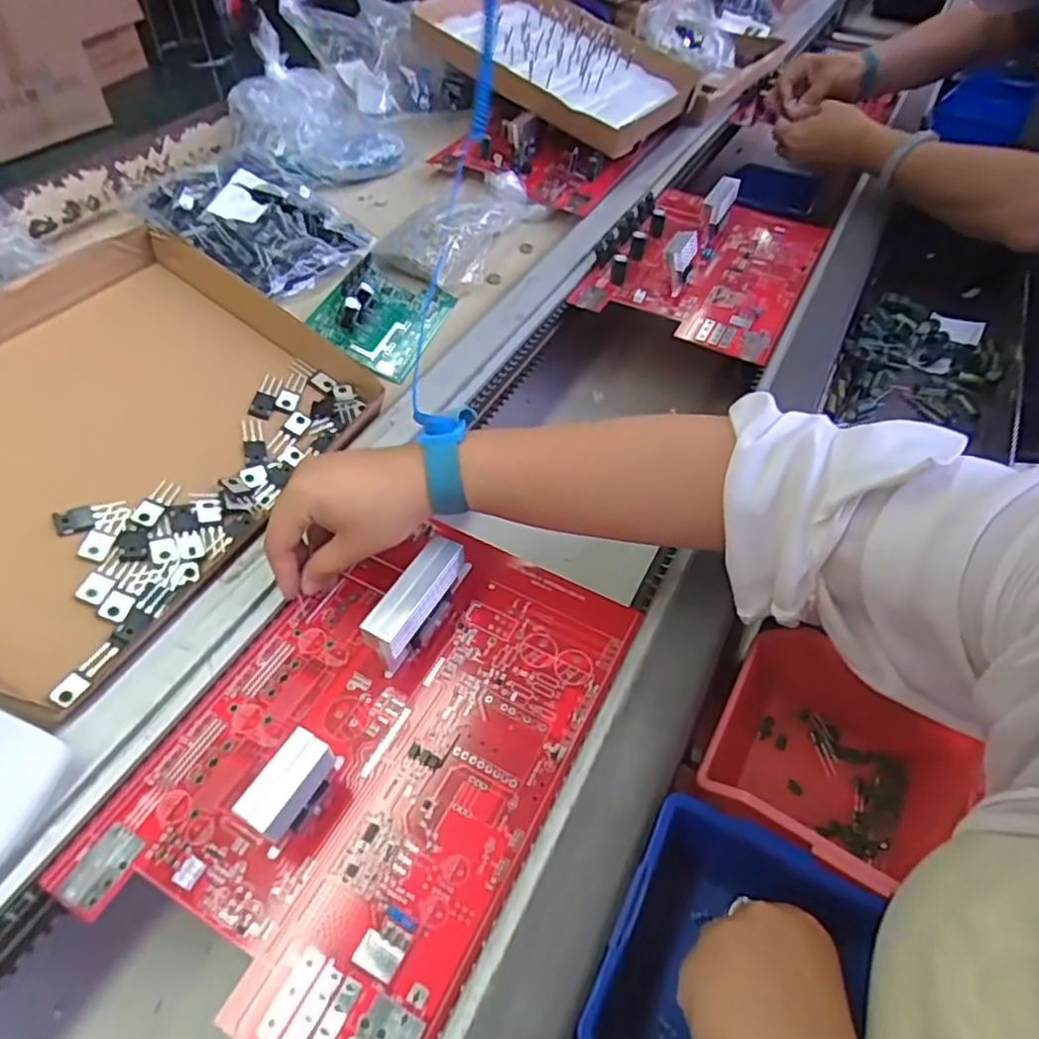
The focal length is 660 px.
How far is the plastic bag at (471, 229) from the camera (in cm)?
67.3
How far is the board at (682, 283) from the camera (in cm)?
68.4
